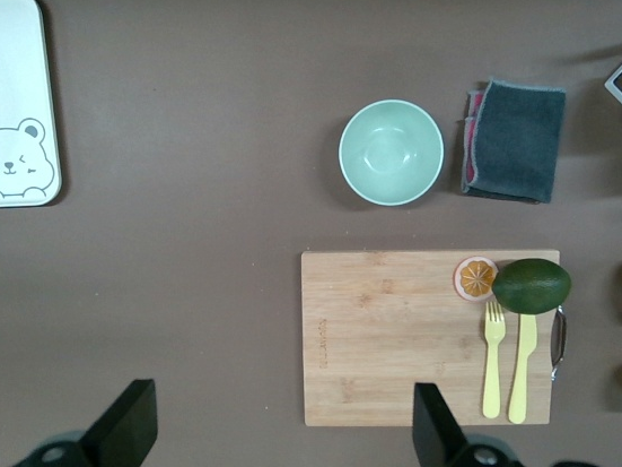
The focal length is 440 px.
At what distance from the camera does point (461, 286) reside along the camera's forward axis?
1.817ft

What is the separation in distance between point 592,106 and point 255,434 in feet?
2.032

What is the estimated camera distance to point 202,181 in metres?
0.571

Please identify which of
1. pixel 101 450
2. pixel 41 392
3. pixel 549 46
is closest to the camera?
pixel 101 450

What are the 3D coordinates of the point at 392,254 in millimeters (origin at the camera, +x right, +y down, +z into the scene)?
(104, 27, 558)

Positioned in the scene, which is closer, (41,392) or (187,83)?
(187,83)

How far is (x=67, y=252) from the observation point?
59.0cm

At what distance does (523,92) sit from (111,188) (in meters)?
0.538

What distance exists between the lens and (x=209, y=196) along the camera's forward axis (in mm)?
573

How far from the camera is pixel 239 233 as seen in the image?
0.577 m

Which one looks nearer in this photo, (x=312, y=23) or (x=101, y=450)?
(x=101, y=450)

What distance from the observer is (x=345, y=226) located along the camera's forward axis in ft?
1.868

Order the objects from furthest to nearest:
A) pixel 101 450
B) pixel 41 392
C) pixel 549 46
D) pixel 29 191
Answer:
pixel 41 392
pixel 29 191
pixel 549 46
pixel 101 450

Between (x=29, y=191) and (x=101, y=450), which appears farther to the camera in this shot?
(x=29, y=191)

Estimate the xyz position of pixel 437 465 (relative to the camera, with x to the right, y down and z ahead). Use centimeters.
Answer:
(3.4, 6.3, 11.8)

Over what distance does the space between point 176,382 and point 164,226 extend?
21.7 centimetres

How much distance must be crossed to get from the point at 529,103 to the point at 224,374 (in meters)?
0.530

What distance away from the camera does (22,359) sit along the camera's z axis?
60.9cm

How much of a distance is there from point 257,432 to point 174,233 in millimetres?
299

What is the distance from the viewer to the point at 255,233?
1.889 ft

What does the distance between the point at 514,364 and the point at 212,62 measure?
1.807ft

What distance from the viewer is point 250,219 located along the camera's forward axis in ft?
1.883

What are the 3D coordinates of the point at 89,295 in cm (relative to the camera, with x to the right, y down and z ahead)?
(-30.1, 8.4, 59.5)
